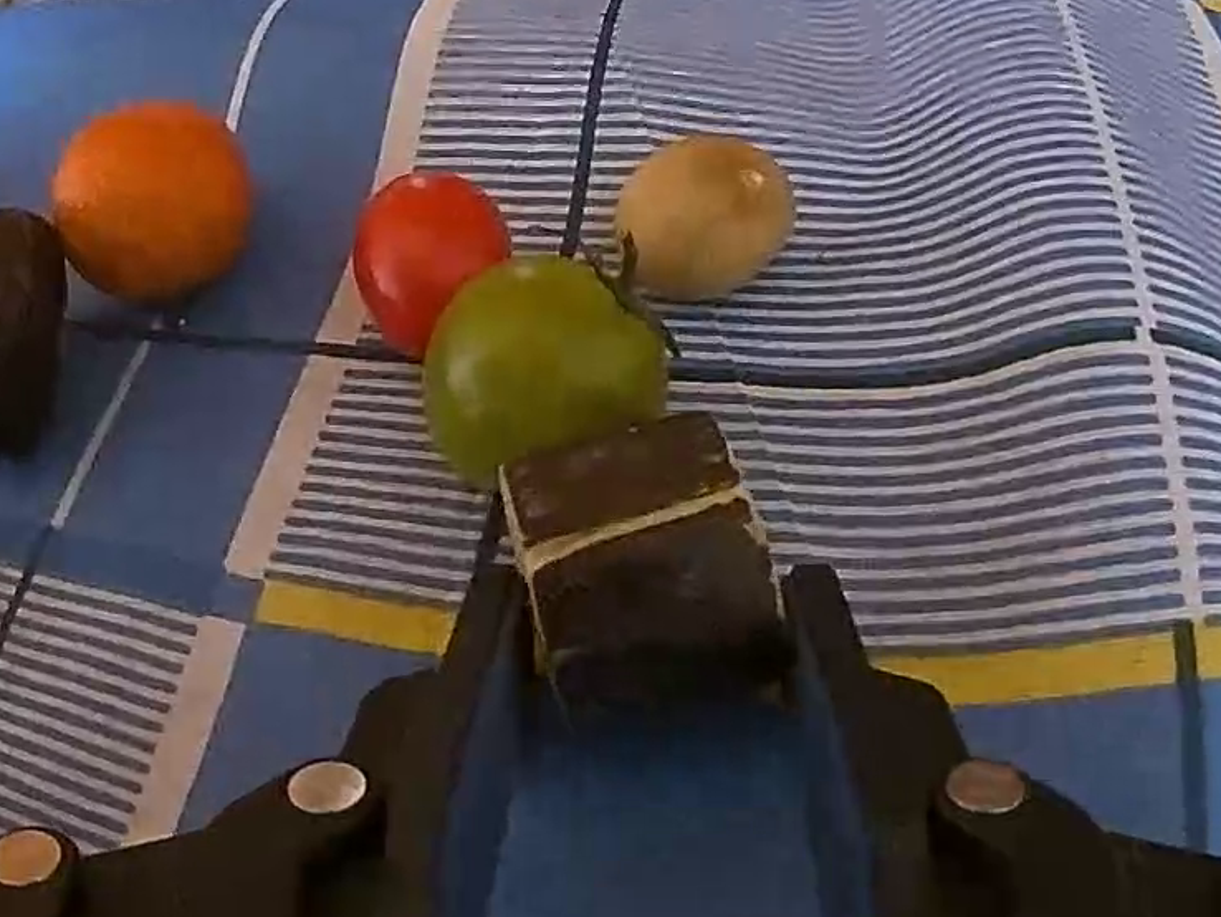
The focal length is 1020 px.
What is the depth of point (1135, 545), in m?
0.12
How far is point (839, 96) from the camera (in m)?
0.18
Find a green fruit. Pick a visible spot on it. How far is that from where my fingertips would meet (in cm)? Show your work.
Where the fingertips would meet: at (657, 600), depth ≈ 12.9 cm
Green fruit: at (540, 356), depth ≈ 12.8 cm
Forward = object depth − fingertip depth = 12.8 − 12.9 = -0.1 cm
Right of the fingertips ≈ -1.5 cm
Down from the fingertips ≈ -3.2 cm
Straight-line distance = √(forward² + right² + down²) = √((-0.1)² + (-1.5)² + (-3.2)²) = 3.5 cm
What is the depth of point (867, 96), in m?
0.18
